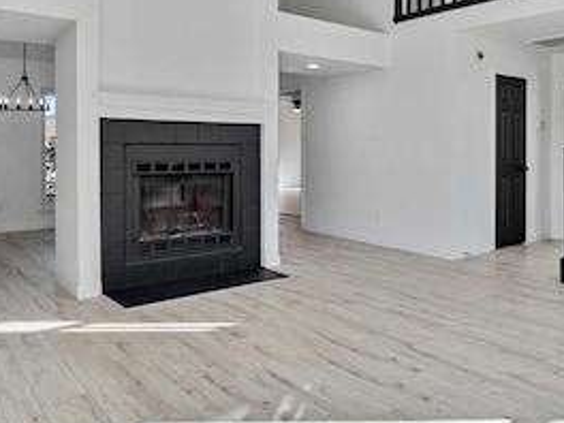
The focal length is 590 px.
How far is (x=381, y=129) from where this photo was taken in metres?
6.96

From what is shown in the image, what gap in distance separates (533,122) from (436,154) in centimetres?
163

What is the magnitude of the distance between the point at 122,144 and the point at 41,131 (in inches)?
182

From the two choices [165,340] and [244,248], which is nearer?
[165,340]

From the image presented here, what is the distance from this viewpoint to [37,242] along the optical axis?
26.9 feet

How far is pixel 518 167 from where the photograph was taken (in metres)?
6.80

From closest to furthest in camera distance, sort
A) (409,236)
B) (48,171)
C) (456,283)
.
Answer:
(456,283)
(409,236)
(48,171)

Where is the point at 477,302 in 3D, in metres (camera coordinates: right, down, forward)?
(1.53, 0.70, 4.46)

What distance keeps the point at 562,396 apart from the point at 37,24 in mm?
4580

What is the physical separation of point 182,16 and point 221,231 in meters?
1.99

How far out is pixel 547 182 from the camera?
7121 millimetres

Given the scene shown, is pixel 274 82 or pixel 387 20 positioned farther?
pixel 387 20

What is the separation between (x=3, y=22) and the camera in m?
4.95

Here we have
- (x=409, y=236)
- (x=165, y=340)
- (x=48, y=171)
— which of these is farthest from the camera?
(x=48, y=171)

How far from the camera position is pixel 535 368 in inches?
123

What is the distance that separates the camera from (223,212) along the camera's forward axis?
5848mm

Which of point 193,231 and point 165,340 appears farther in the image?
point 193,231

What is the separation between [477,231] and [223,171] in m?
2.82

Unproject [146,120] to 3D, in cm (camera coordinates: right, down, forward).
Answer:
(-108, -79, 526)

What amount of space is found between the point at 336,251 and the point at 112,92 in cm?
299

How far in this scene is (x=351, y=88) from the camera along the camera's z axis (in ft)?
24.2

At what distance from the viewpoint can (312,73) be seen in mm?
7670

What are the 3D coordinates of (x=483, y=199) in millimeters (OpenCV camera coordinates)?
(2297, -136, 6378)
